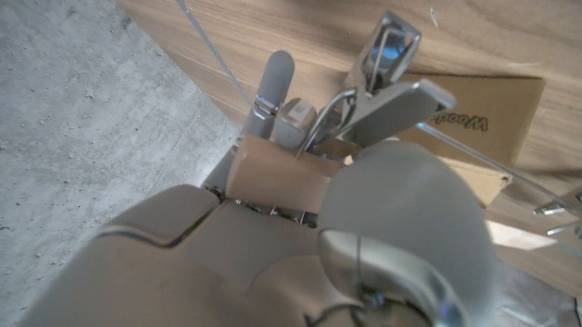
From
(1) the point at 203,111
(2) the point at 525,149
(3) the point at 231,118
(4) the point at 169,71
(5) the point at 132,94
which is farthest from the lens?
(3) the point at 231,118

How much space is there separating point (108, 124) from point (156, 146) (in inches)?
4.88

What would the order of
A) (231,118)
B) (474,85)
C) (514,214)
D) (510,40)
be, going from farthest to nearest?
(231,118), (514,214), (474,85), (510,40)

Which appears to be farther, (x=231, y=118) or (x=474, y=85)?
(x=231, y=118)

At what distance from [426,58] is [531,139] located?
11.8 centimetres

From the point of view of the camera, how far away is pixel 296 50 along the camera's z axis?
0.228 m

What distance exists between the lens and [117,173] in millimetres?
503

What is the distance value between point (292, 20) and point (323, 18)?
35 mm

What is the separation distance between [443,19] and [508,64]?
0.052 metres

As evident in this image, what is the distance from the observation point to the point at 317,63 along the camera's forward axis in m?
0.230

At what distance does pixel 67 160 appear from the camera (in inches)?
16.20

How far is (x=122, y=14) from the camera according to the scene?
1.282 feet

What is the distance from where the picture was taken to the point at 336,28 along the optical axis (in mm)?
177

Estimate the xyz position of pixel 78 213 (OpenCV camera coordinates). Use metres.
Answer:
(-0.498, 0.093, 0.466)

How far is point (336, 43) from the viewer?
7.51 inches

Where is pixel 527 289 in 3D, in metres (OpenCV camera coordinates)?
(0.560, 0.264, 0.486)

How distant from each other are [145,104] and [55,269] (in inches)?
16.12

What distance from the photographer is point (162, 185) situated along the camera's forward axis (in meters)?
0.631

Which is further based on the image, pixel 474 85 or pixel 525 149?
pixel 525 149

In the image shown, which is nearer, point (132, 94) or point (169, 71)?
point (132, 94)

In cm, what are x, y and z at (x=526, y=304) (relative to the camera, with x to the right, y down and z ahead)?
(54.3, 29.2, 47.6)

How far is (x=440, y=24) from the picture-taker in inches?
5.26

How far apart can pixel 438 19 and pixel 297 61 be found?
0.148 metres
